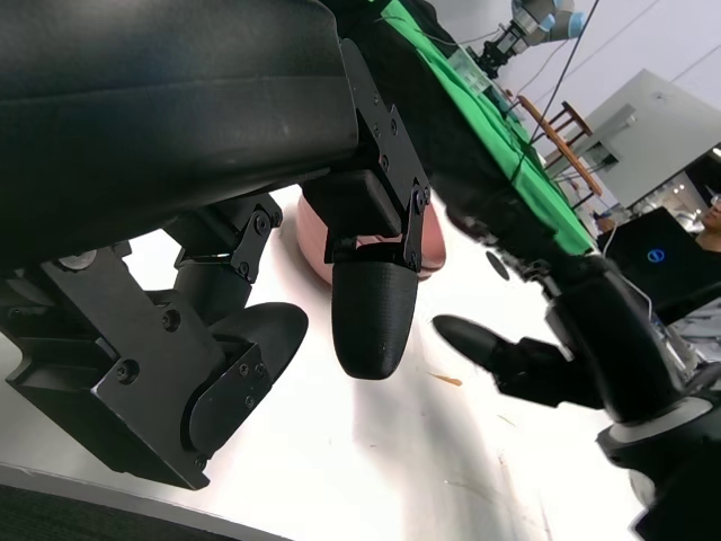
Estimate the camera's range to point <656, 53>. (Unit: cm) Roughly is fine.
207 cm or so.
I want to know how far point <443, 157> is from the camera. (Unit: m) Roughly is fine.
1.01 m, roughly.
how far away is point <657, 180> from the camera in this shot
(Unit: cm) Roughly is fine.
It's about 139 cm away.
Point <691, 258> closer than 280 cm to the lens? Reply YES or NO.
YES
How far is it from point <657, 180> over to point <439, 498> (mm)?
Best guess: 1475 mm.
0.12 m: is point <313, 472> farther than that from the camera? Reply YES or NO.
YES
